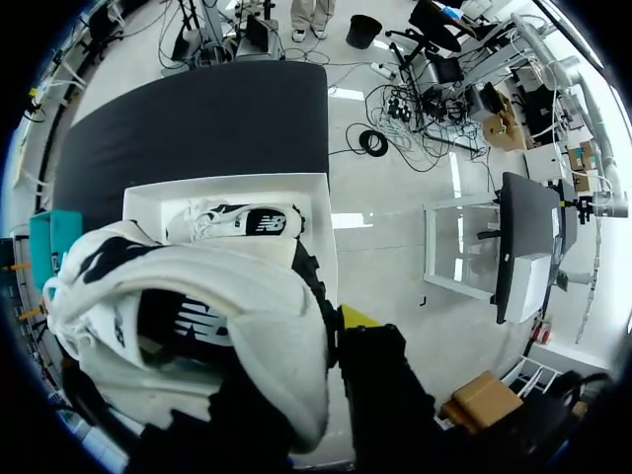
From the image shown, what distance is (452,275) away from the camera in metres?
1.375

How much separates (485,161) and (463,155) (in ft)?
1.248

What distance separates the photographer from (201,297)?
2.79 inches

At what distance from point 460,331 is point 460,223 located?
1048 millimetres

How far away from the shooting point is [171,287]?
0.071m

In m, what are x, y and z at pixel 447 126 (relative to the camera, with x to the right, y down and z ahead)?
(1.028, -0.853, 1.289)

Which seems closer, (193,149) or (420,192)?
(193,149)

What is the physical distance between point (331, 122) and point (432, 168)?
2.709 feet

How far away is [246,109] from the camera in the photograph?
1.376ft

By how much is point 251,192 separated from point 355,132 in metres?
1.102

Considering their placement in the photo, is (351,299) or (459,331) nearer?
(351,299)

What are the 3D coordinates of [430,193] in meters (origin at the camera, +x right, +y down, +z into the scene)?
(0.815, -0.294, 1.376)

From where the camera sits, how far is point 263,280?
0.082 meters

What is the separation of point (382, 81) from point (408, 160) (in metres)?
0.706

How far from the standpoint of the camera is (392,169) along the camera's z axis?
1318 millimetres

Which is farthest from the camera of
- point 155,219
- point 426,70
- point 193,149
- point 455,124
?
point 455,124

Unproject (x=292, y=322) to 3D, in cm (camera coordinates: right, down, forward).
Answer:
(-1.1, 3.5, 7.6)

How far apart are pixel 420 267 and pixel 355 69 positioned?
5.259 feet

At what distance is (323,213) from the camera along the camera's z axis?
0.330 m

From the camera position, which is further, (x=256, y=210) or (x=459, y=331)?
(x=459, y=331)

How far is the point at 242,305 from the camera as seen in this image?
0.233 ft

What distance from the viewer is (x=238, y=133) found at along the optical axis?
1.373ft

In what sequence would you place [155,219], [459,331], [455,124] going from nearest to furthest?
[155,219] < [455,124] < [459,331]
